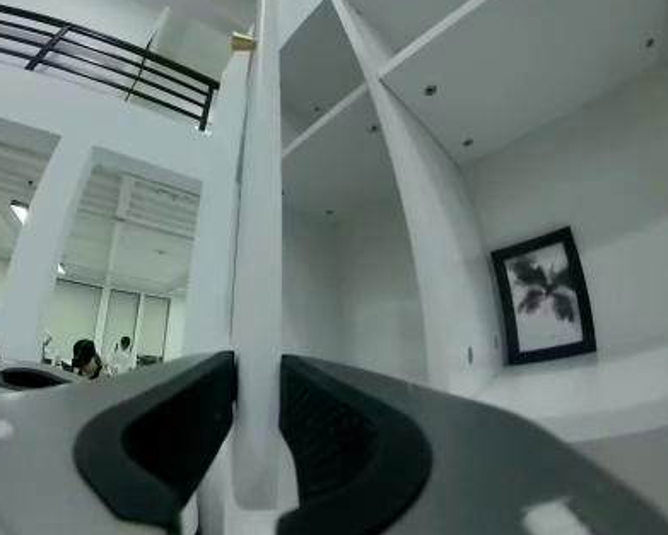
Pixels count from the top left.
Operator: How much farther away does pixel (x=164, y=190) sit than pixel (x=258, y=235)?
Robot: The gap is 168 cm.
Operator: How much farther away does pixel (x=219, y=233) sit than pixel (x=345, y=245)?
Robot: The gap is 55 cm.
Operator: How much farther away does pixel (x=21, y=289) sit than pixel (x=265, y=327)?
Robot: The gap is 54 cm.
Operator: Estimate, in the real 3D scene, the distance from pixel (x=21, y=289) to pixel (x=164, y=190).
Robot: Looks like 141 cm.
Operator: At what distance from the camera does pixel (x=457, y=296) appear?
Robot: Depth: 21 cm.
